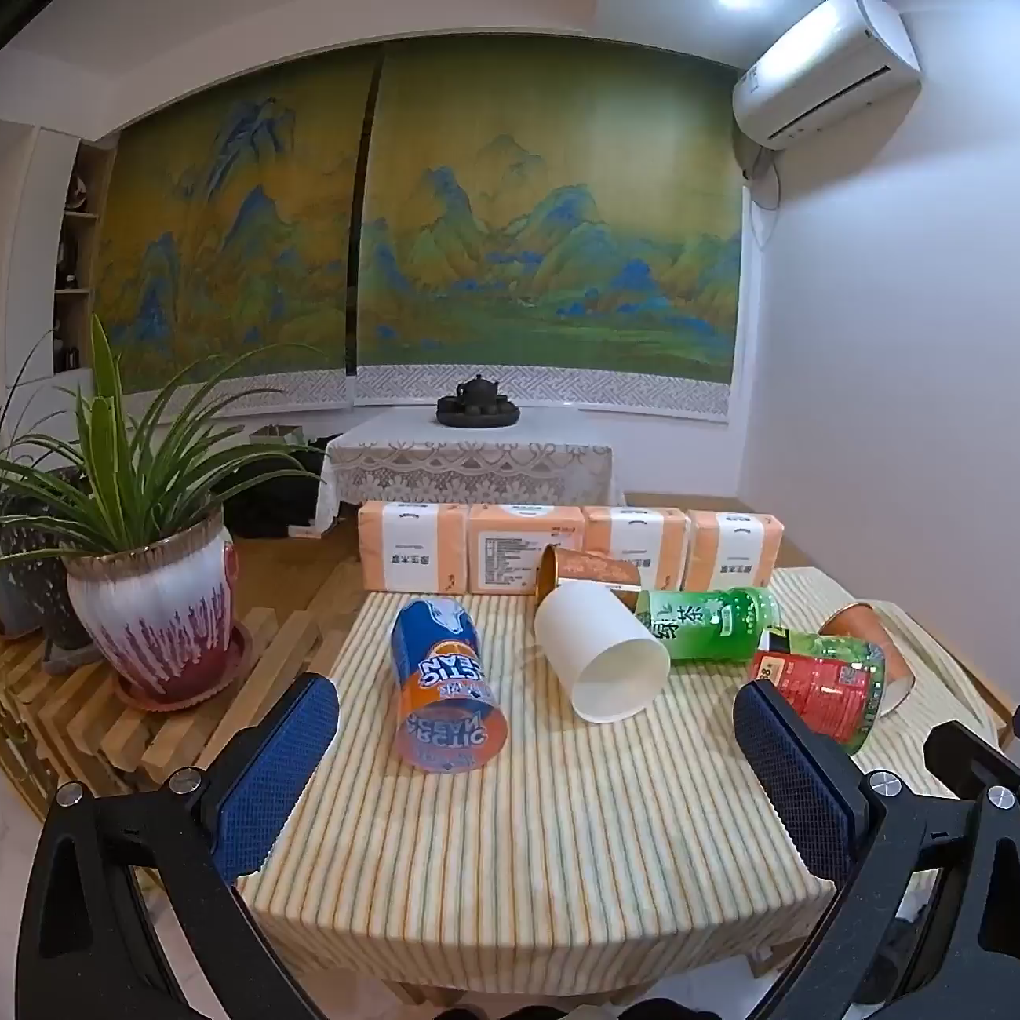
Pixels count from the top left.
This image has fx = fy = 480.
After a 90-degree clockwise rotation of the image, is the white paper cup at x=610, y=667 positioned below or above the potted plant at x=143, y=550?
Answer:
below
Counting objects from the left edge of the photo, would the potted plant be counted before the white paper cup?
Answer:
yes
